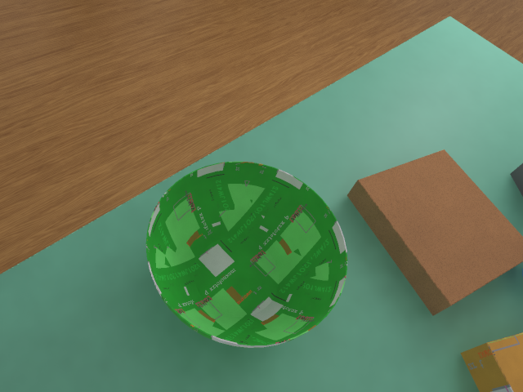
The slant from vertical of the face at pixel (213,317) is 46°.
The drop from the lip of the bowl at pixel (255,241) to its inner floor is 3.0 inches.
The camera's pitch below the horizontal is 53°.
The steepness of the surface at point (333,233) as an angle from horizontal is 79°.
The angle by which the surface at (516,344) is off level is 0°.
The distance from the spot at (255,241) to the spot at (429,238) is 8.1 inches.
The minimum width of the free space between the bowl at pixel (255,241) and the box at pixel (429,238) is 4.0 inches.
